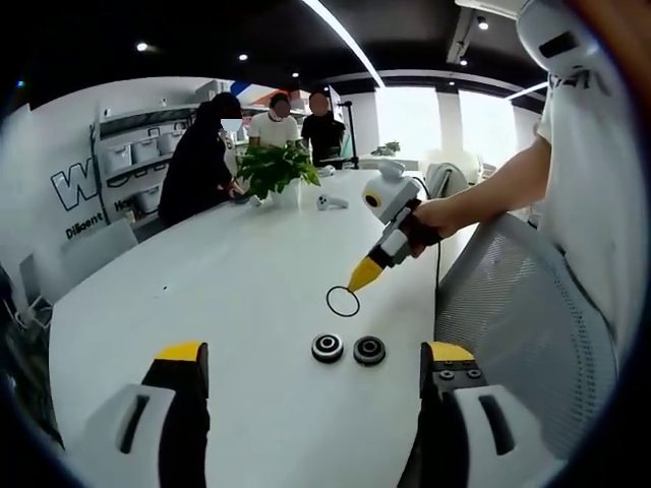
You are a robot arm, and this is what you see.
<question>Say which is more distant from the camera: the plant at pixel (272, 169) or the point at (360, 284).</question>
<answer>the plant at pixel (272, 169)</answer>
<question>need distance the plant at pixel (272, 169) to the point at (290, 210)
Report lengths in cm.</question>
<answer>19.4 cm</answer>
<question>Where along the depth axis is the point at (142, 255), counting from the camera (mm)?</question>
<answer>652 mm</answer>
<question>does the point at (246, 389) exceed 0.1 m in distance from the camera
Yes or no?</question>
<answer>yes</answer>
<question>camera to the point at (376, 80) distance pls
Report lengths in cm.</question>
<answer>378.2 cm</answer>
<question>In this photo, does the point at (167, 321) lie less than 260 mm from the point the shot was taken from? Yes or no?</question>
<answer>no</answer>
